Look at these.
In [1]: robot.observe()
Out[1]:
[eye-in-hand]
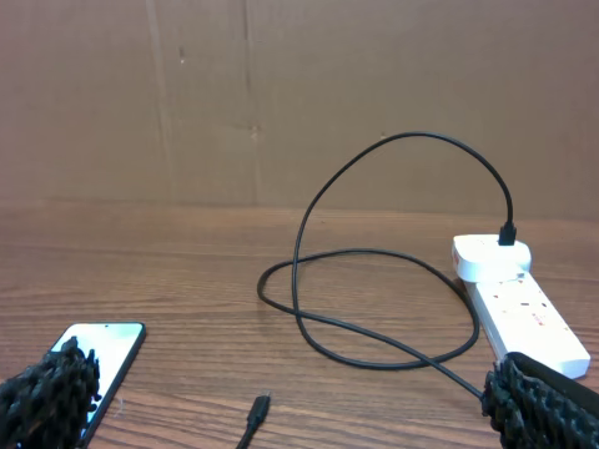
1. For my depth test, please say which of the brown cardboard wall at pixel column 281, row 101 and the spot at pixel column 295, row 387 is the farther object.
the brown cardboard wall at pixel column 281, row 101
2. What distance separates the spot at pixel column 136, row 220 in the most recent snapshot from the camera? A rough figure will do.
0.62 m
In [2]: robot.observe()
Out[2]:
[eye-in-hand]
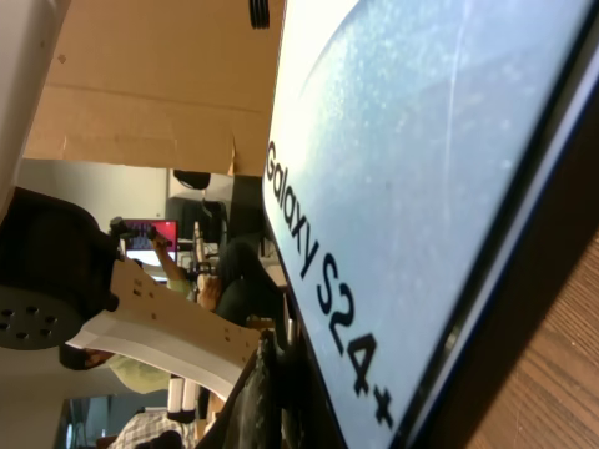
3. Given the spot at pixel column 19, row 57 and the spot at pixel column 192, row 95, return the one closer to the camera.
the spot at pixel column 19, row 57
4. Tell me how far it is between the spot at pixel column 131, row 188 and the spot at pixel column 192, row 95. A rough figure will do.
2.87 m
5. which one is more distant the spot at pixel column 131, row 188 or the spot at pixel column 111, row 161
the spot at pixel column 131, row 188
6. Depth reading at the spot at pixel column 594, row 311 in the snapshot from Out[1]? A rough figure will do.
0.39 m
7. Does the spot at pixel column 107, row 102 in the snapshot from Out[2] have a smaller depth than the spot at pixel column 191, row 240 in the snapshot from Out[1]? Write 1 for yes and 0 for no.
0
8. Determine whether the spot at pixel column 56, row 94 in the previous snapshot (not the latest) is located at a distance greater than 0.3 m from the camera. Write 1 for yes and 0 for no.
1
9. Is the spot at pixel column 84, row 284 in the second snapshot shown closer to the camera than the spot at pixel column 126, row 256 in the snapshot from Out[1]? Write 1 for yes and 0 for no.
1
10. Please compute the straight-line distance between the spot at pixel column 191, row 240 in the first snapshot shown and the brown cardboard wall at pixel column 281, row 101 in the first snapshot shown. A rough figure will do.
0.23 m
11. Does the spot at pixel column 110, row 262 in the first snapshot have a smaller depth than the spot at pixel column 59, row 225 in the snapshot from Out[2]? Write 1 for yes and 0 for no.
0
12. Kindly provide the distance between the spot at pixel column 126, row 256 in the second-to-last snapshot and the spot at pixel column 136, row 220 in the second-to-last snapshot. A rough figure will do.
0.12 m
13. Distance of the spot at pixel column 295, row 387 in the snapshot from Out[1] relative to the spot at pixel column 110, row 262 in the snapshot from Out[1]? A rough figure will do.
0.31 m
